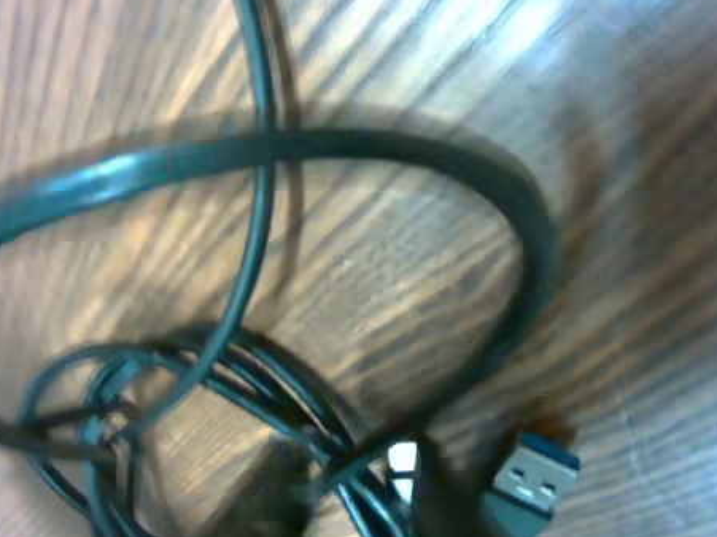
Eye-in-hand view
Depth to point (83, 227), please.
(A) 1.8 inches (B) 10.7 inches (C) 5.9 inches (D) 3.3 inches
C
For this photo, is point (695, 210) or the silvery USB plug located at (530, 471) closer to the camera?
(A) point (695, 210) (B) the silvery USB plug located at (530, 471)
A
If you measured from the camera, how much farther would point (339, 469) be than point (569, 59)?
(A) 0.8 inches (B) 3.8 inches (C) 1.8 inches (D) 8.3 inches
C
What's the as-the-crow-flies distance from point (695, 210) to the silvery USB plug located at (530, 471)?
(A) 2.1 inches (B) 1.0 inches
A
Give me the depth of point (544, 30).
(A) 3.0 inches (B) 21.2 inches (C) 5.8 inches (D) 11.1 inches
A
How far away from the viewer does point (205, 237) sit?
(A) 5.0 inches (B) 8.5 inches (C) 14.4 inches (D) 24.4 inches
A
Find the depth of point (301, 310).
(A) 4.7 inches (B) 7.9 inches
A
